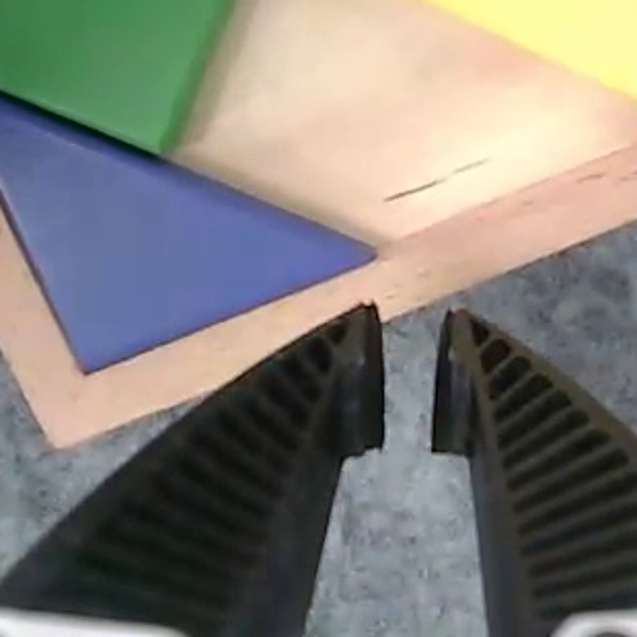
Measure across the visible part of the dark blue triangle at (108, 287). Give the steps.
Physical size ~ 3.4 cm
Endpoints: (78, 362), (161, 161)
Apparent size = sqrt((161 - 78)**2 + (362 - 161)**2) = 217 px
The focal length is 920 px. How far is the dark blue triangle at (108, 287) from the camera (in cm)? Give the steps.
Distance = focal length * physical size / apparent size = 920 * 3.4 / 217 = 14.4 cm
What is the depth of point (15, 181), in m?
0.138
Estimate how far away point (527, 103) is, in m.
0.149
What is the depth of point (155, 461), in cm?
9.6
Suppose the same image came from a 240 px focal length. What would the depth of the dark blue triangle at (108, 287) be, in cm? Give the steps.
Distance = focal length * physical size / apparent size = 240 * 3.4 / 217 = 3.8 cm
